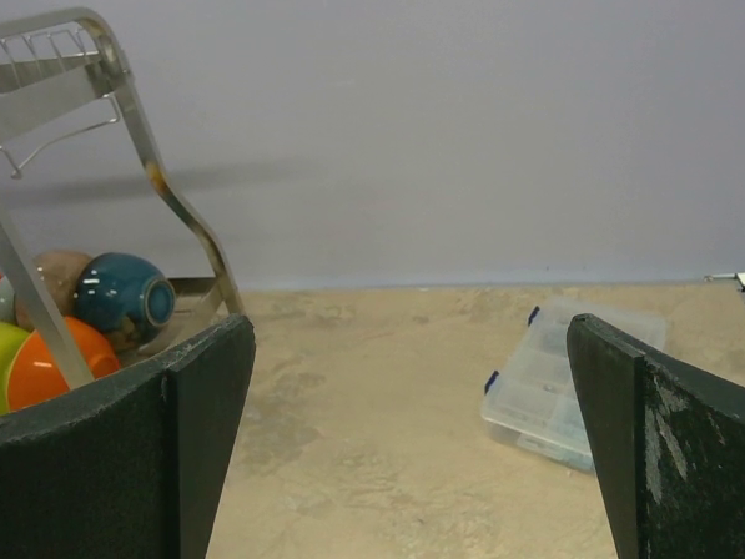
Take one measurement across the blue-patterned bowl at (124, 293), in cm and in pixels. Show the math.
Actual size ≈ 10.8 cm
Edge pixels: (86, 267), (161, 329)
Size in pixels = √((161 - 86)² + (329 - 267)²) = 97 px
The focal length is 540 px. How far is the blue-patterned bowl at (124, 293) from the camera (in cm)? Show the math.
Distance = focal length × actual size / size in pixels = 540 × 10.8 / 97 = 60.1 cm
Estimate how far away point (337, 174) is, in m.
0.744
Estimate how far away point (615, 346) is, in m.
0.117
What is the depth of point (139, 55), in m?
0.699
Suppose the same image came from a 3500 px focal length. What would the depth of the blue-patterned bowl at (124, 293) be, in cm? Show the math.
Distance = focal length × actual size / size in pixels = 3500 × 10.8 / 97 = 389.7 cm
